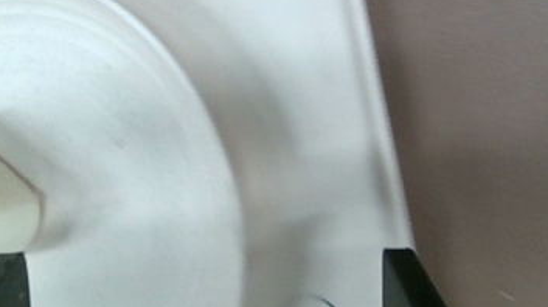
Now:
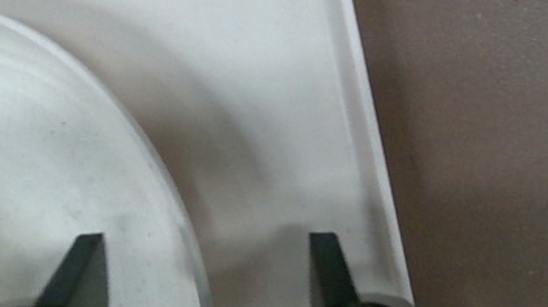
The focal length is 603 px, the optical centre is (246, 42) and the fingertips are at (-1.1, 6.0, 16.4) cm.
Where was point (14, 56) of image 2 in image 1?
[67, 10]
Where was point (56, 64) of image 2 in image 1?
[109, 17]
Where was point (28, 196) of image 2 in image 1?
[79, 129]
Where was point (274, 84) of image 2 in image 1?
[290, 34]
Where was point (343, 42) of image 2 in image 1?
out of view
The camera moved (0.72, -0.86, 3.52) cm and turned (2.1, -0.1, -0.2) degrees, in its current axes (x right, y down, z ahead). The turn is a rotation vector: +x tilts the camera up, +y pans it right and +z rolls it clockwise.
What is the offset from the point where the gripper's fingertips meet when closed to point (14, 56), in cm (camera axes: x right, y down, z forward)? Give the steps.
Same point in image 1: (67, 10)
Lens distortion: small
Without the rotation = (67, 10) rotated by (-2.1, 0.1, 0.2) degrees = (68, 32)
Parallax in x = 68 − 14 = 54 px
Pixels from centre = 68 − 246 = -178 px
Depth = (focal length × move right − pixels from centre × move ahead) / parallax = (603 × 0.72 − (-178) × 3.52) / 54 = (434.16 − (-626.56)) / 54 = 1060.72 / 54 = 19.6 cm
Right of the camera = (x − centre x) × depth / focal length = (14 − 246) × 19.6 / 603 = -7.5 cm
Down from the camera = (y − centre y) × depth / focal length = (56 − 42) × 19.6 / 603 = 0.5 cm
From the fingertips = (right, down, depth) − fingertips = (-7.5, 0.5, 19.6) − (-1.1, 6.0, 16.4) = (-6.4, -5.5, 3.2) cm
Between the fingers? no
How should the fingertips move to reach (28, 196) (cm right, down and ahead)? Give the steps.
Same point in image 1: (79, 129)
Lens distortion: small
Without the rotation = (79, 129) rotated by (-2.1, 0.1, 0.2) degrees = (79, 151)
Parallax in x = 79 − 28 = 51 px
Pixels from centre = 79 − 246 = -167 px
Depth = (focal length × move right − pixels from centre × move ahead) / parallax = (603 × 0.72 − (-167) × 3.52) / 51 = (434.16 − (-587.84)) / 51 = 1022 / 51 = 20.0 cm
Right of the camera = (x − centre x) × depth / focal length = (28 − 246) × 20.0 / 603 = -7.2 cm
Down from the camera = (y − centre y) × depth / focal length = (196 − 42) × 20.0 / 603 = 5.1 cm
From the fingertips = (right, down, depth) − fingertips = (-7.2, 5.1, 20.0) − (-1.1, 6.0, 16.4) = (-6.1, -0.9, 3.6) cm
Between the fingers? no
